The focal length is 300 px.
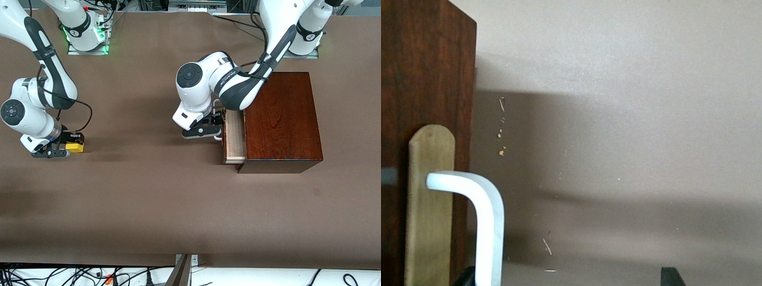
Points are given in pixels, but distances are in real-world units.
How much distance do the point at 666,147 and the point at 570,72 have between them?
11.0 cm

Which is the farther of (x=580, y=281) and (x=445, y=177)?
(x=580, y=281)

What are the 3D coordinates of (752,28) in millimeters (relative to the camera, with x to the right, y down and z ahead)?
(151, -96, 243)

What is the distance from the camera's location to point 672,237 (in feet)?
0.852

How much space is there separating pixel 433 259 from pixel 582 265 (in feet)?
0.521

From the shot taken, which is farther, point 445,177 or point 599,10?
point 599,10

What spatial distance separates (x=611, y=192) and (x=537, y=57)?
0.466 feet

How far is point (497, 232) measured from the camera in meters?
0.136

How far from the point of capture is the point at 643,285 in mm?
266

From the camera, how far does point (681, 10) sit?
0.836 ft

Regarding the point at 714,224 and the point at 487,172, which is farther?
the point at 487,172

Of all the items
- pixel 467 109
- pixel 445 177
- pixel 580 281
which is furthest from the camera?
pixel 580 281

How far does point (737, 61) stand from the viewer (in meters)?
0.246

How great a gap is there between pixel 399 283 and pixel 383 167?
57mm

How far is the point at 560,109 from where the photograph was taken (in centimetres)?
27.9

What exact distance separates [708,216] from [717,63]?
0.436 feet

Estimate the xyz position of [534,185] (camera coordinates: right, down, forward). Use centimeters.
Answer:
(-3.5, 4.0, 28.7)

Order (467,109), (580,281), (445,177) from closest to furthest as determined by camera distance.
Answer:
(445,177)
(467,109)
(580,281)

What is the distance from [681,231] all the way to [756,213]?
66mm

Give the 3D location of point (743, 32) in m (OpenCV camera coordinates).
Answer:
(0.145, -0.093, 0.244)

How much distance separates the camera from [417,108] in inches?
5.93

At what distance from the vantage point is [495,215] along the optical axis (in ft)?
0.441

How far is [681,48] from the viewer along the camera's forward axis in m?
0.255
